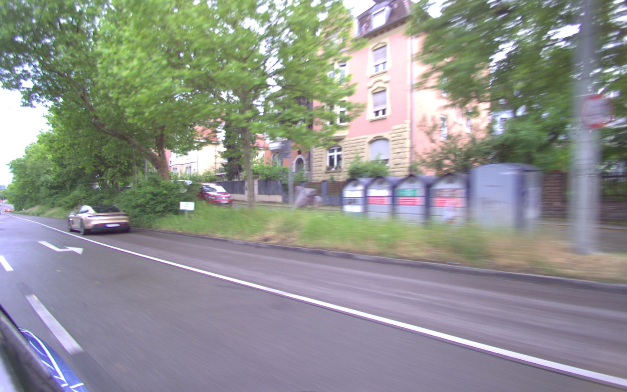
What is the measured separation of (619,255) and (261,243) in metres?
8.15

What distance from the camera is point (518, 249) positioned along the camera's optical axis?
601 centimetres

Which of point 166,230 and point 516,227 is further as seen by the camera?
point 166,230

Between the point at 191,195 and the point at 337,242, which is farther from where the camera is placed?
the point at 191,195

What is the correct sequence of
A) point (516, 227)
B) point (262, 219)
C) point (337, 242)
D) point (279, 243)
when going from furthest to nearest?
1. point (262, 219)
2. point (279, 243)
3. point (337, 242)
4. point (516, 227)

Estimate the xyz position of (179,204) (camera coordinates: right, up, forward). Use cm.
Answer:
(-690, -51, 1743)

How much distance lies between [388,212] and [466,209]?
265 centimetres

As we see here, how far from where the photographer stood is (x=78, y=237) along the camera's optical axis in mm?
14400

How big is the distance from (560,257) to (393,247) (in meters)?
3.03

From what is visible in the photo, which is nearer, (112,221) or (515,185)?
(515,185)

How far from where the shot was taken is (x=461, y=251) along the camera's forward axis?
6520mm

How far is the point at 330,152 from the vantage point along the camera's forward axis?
90.2 feet

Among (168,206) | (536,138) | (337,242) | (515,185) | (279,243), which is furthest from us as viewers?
(168,206)

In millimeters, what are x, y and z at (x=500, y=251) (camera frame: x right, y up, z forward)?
(3619, -1029, 6140)

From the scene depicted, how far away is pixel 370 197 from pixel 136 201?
1404cm

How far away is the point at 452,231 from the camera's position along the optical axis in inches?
279

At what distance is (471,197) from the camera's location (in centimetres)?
776

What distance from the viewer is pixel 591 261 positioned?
5313mm

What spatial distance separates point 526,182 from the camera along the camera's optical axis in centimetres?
710

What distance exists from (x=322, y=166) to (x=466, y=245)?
21.4 metres

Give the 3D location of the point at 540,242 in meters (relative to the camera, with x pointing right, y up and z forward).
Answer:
(4.19, -0.84, 5.88)

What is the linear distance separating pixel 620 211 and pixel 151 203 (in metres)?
20.0

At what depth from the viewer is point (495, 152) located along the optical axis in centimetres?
1542
